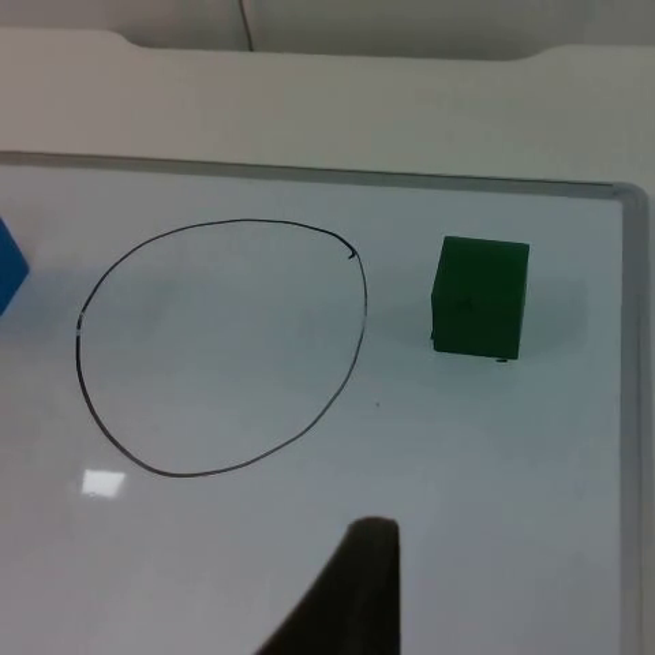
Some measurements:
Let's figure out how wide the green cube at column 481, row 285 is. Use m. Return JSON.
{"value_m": 0.049}

